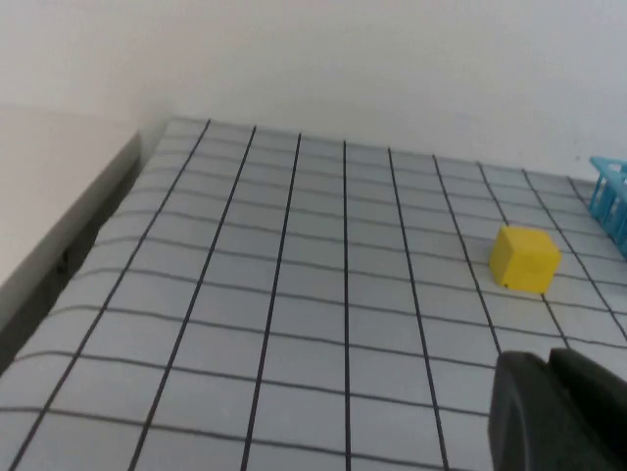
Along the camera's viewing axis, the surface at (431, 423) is 318 millimeters out.
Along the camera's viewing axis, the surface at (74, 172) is 550 millimeters out.
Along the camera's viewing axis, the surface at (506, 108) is 632 millimeters out.
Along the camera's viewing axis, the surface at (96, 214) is 560 millimeters out.
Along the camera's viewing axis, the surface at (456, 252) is 485 millimeters out.
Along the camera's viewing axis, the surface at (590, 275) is 489 millimeters out.
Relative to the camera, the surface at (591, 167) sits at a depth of 663 millimeters.
